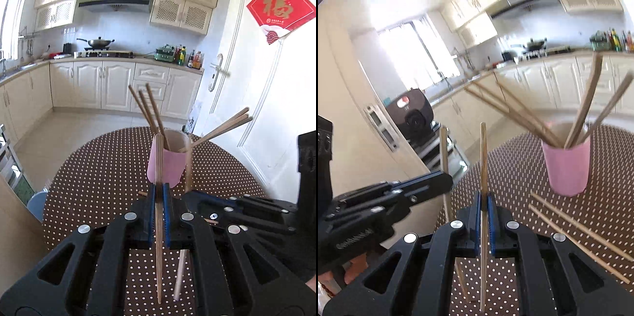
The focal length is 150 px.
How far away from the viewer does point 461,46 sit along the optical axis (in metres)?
2.067

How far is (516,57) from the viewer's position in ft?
6.237

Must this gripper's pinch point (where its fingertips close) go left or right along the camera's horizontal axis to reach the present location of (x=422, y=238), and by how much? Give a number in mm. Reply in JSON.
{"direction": "left", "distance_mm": 35}

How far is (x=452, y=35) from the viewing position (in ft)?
6.307

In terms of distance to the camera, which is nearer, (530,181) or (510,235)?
(510,235)

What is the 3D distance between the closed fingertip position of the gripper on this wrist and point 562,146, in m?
0.141

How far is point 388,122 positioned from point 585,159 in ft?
1.380

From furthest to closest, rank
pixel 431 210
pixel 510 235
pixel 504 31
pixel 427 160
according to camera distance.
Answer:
pixel 504 31 → pixel 427 160 → pixel 431 210 → pixel 510 235

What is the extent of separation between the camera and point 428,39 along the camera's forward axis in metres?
1.806

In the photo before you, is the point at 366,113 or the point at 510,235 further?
the point at 366,113

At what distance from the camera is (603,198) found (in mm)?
183

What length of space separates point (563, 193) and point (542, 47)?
207.2 centimetres

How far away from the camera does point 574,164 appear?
0.185m

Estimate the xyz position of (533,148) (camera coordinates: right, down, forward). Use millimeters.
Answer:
(150, -25, 373)

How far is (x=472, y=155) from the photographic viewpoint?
5.884ft

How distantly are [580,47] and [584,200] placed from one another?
2.085m

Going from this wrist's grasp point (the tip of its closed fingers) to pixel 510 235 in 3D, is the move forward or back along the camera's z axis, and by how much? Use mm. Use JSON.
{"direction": "back", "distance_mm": 56}

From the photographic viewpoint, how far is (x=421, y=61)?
1848 millimetres

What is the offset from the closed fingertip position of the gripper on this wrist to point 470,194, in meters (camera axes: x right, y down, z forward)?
(-0.021, 0.050, 0.223)

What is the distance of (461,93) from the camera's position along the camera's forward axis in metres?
1.670

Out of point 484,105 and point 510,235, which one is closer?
point 510,235

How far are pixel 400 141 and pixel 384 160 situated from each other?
0.064 metres

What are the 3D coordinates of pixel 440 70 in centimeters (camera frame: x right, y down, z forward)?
(-57.8, -139.8, 207.2)

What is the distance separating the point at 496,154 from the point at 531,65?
5.379 ft

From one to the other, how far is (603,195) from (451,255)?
0.264 metres

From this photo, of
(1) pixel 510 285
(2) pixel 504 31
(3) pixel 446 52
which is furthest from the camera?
(3) pixel 446 52

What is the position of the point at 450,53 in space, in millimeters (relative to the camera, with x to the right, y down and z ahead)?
(-440, -1708, 2000)
